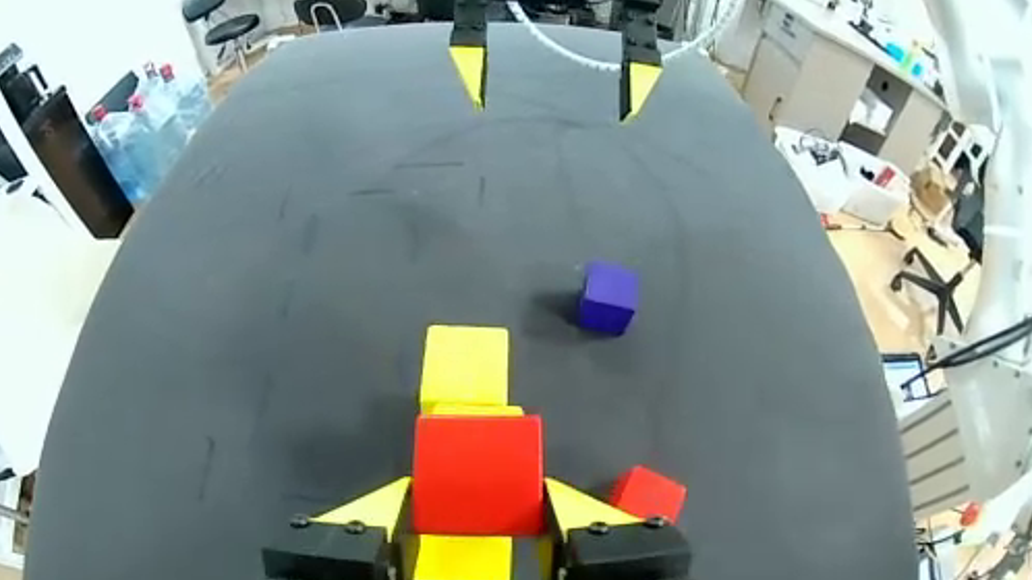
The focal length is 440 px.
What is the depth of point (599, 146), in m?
0.370
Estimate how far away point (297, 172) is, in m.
0.353
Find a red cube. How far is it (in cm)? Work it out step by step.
Location: (477, 475)
Edges: (413, 474), (541, 474)
Span in pixels = 541 − 413 = 128 px
True span ≈ 3.1 cm
Depth = focal length × true span / span in pixels = 440 × 3.1 / 128 = 10.7 cm
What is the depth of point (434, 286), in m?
0.284
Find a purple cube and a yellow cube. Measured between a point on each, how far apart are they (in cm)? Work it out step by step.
Purple cube: pixel (610, 299), depth ≈ 24.2 cm
Yellow cube: pixel (467, 361), depth ≈ 15.5 cm
Offset across the image ≈ 8.4 cm
Depth offset = 24.2 − 15.5 = 8.7 cm
Straight-line distance = √(offset across the image² + depth offset²) = √(8.4² + 8.7²) = 12.1 cm
